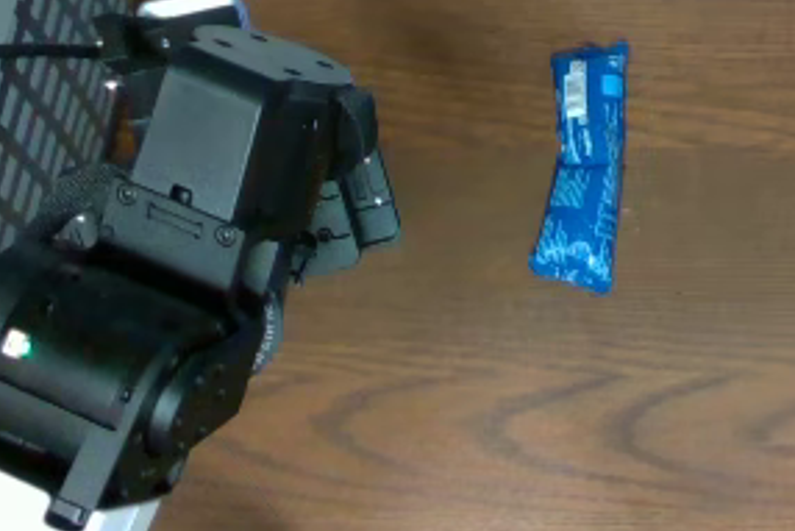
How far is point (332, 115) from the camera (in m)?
0.448
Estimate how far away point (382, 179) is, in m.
0.575
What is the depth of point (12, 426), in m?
0.378
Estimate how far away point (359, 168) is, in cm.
57.2
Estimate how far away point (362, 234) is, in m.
0.583
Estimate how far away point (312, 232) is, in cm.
55.8
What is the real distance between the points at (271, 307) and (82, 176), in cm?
15.5
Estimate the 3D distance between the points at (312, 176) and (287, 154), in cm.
1.8
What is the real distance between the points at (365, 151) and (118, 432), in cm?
22.6
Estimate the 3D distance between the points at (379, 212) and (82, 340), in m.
0.212
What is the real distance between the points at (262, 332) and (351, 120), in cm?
16.3
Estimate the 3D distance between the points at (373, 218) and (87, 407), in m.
0.219
